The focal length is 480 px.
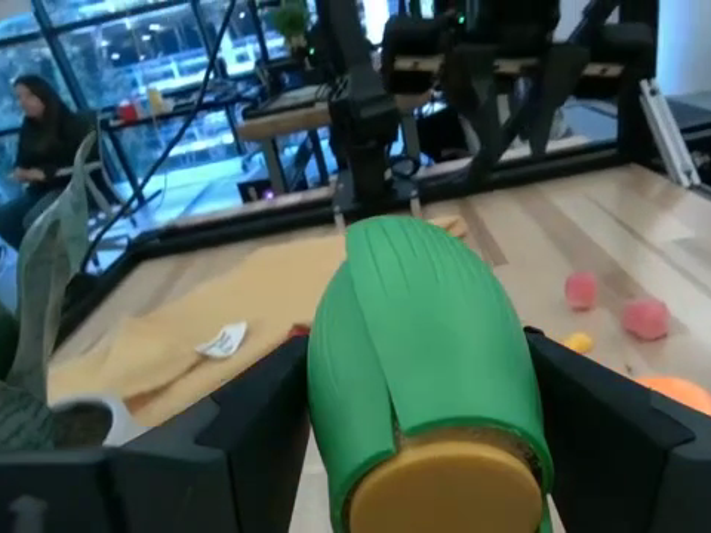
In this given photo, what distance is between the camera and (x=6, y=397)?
21.9 cm

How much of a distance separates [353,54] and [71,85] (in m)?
4.156

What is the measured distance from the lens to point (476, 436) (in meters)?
0.072

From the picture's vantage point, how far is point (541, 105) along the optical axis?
331 millimetres

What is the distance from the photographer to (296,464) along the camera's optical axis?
88 millimetres

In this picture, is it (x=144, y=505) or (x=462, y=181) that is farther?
(x=462, y=181)

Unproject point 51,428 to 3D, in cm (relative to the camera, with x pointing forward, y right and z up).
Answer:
(25.5, -16.1, -8.6)

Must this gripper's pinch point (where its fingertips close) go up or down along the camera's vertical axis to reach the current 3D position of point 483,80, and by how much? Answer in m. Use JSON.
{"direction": "up", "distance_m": 0.150}

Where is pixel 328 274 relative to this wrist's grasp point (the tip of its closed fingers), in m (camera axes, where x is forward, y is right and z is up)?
(0.398, -0.041, 0.012)

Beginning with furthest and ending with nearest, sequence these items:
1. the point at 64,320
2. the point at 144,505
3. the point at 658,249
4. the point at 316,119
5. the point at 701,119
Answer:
the point at 316,119
the point at 701,119
the point at 64,320
the point at 658,249
the point at 144,505

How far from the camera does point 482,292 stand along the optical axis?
90mm

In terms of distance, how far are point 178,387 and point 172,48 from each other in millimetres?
3990

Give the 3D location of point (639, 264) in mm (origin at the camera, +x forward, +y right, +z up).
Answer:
(425, 256, 2)

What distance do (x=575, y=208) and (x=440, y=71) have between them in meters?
0.290

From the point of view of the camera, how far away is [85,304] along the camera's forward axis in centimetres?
59.1

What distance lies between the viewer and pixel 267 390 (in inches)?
3.04

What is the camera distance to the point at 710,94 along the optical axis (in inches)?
135.05

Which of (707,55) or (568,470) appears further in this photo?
(707,55)

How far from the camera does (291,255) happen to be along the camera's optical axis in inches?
22.53

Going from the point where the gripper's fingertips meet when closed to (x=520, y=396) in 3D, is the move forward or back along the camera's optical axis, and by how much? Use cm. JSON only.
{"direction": "back", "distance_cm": 3.2}

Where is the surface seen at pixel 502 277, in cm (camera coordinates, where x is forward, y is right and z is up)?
(45.5, 14.1, -1.1)

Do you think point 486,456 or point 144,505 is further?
point 486,456

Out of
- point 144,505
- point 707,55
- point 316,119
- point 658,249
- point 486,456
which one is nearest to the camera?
point 144,505

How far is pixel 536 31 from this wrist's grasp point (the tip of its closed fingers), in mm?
318

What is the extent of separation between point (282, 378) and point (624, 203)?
57.2cm

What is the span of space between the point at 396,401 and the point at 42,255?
210 millimetres

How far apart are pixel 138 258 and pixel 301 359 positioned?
70.0 cm
